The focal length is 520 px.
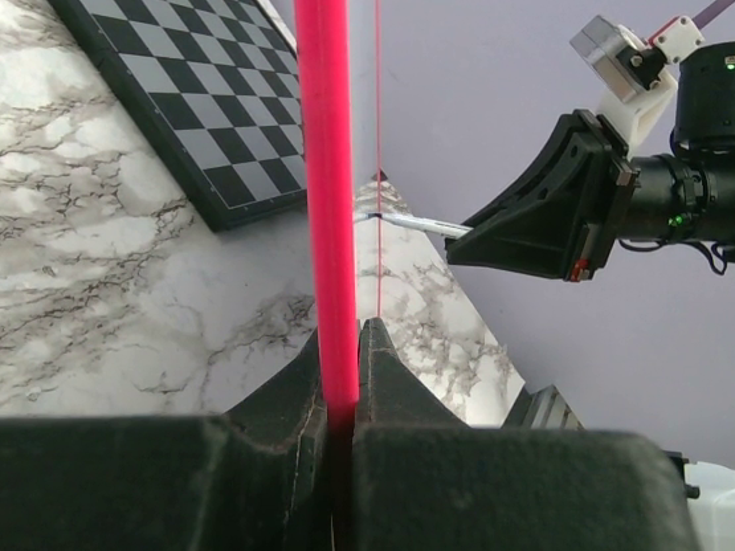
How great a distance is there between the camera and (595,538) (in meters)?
0.029

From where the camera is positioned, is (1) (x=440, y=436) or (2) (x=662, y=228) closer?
(1) (x=440, y=436)

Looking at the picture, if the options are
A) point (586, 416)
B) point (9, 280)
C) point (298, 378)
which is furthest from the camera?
point (586, 416)

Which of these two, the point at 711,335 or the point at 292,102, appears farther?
the point at 711,335

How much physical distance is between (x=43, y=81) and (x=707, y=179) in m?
0.433

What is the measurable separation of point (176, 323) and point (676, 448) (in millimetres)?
646

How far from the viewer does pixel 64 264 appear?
0.918ft

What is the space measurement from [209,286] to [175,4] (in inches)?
11.83

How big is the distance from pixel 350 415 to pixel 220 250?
1.030ft

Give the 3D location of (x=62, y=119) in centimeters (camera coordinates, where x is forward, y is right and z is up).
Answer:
(33.2, -19.6, 10.0)

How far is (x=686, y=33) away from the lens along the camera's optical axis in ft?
0.909

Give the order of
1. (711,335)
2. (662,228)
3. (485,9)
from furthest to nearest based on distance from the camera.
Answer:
(485,9), (711,335), (662,228)

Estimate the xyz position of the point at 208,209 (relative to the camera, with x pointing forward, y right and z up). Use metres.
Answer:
(0.372, -0.114, 0.047)

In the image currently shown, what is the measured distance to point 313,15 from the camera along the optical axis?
62 millimetres

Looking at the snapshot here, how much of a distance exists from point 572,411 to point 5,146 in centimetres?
69.1

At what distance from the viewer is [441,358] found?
1.775 feet

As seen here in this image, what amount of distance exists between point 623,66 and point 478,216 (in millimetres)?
130

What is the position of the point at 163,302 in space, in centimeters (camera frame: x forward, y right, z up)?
(31.5, -12.3, -1.6)

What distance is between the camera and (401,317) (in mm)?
524

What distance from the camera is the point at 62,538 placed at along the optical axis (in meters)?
0.030

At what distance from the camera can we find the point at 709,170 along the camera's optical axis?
0.322 meters

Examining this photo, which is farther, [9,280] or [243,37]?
[243,37]

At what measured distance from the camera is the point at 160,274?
1.067 feet
